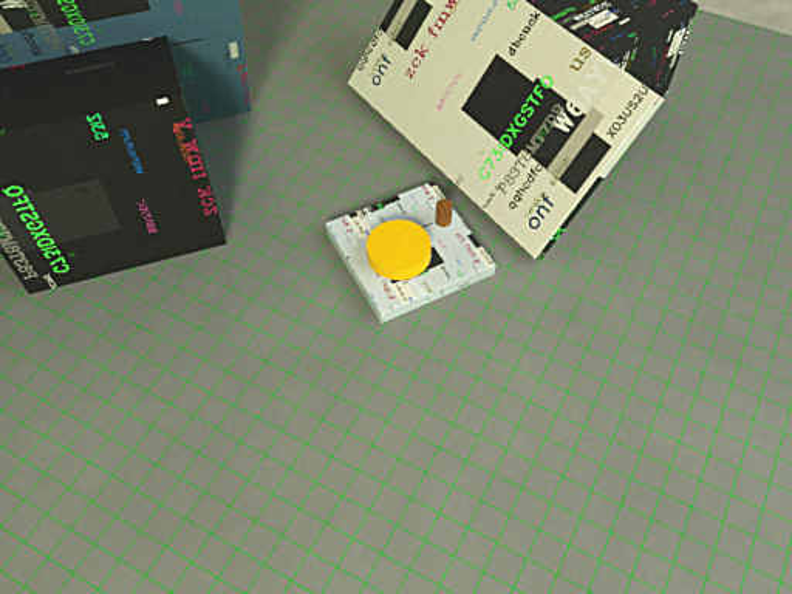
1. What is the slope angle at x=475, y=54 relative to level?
50°.
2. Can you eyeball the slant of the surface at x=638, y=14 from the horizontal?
0°.
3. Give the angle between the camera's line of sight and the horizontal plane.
55°.
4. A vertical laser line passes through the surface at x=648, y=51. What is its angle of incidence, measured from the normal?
90°.
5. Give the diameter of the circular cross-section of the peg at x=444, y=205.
0.4in.
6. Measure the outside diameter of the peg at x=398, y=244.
1.3in.
